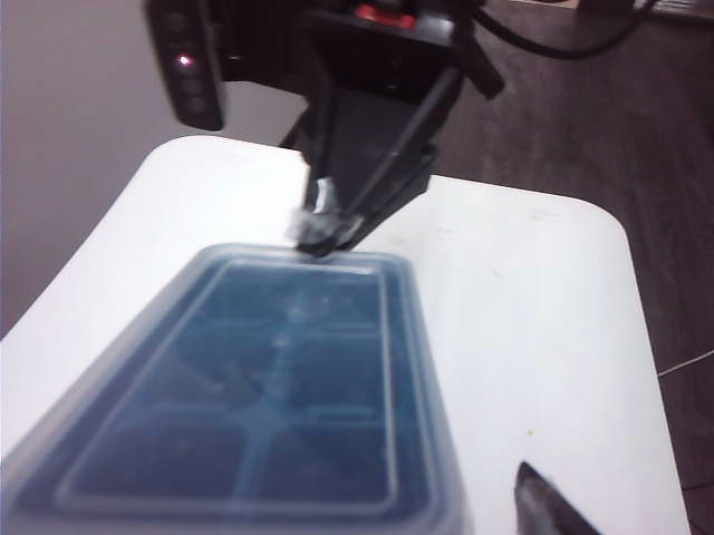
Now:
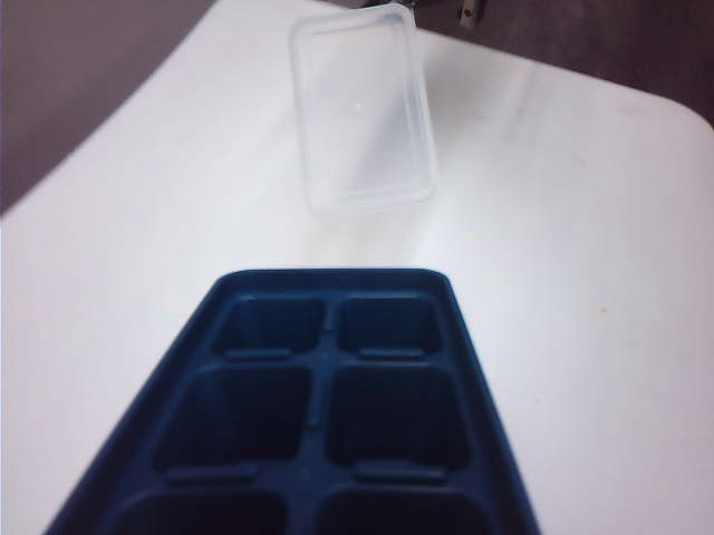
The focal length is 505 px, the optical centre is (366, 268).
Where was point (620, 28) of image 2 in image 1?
[551, 98]
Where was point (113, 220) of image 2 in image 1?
[42, 406]
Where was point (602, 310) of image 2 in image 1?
[530, 432]
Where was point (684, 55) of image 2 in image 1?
[614, 114]
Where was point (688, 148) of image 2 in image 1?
[598, 246]
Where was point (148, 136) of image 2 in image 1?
[80, 308]
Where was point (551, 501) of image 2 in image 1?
out of view
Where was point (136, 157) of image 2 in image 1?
[67, 333]
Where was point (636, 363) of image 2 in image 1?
[567, 488]
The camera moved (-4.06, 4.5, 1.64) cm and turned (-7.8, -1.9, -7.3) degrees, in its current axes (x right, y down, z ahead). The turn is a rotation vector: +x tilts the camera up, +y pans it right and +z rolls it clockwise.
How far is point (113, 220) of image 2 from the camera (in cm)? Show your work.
Match in image 1: (42, 406)
Lens distortion: small
With the camera's turn undone = (42, 406) rotated by (7.8, 1.9, 7.3) degrees = (62, 293)
Shift in y = 293 - 220 = 73 px
Pixels from centre = 293 - 268 = 25 px
Depth = (focal length × move down - pixels from centre × move ahead) / shift = (505 × 4.5 - 25 × 1.64) / 73 = (2272.5 - 41) / 73 = 2231.5 / 73 = 30.6 cm
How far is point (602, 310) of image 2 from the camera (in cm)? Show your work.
Match in image 1: (530, 432)
Lens distortion: small
With the camera's turn undone = (530, 432) rotated by (7.8, 1.9, 7.3) degrees = (525, 380)
Shift in x = 525 - 602 = -77 px
Pixels from centre = 525 - 366 = 159 px
Depth = (focal length × move right - pixels from centre × move ahead) / shift = (505 × (-4.06) - 159 × 1.64) / (-77) = (-2050.3 - 260.76) / (-77) = -2311.06 / (-77) = 30.0 cm
